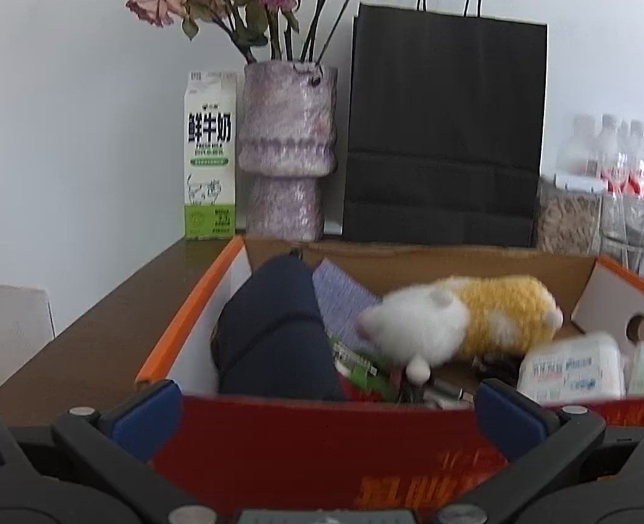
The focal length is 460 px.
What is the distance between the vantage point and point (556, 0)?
581mm

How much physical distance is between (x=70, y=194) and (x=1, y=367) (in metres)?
0.49

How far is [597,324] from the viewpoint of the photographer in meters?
0.36

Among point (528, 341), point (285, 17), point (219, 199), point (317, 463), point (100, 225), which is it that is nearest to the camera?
point (317, 463)

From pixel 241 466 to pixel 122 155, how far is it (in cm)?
67.8

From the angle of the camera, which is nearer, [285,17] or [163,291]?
[163,291]

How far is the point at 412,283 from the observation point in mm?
385

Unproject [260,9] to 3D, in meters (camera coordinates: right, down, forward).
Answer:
(-0.082, -0.331, 0.538)

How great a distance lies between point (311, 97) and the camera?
1.835 ft

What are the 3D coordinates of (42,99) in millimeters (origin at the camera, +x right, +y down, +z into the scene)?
(-514, -300, 697)

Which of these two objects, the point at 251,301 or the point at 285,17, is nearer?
the point at 251,301

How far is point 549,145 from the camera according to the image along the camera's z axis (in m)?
0.65

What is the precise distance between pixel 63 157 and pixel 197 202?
328mm

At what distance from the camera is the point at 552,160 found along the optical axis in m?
0.66

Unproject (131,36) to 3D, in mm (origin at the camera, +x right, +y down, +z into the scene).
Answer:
(-317, -375, 656)

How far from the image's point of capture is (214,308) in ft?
0.89

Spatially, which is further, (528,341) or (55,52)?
(55,52)

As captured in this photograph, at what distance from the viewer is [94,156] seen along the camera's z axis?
720mm

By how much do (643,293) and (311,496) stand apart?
0.30 meters

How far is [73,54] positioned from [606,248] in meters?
0.91

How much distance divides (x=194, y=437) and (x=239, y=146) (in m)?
0.50

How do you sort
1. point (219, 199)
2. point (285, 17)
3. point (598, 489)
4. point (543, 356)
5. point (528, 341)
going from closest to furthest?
point (598, 489) → point (543, 356) → point (528, 341) → point (285, 17) → point (219, 199)

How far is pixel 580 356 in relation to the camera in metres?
0.23
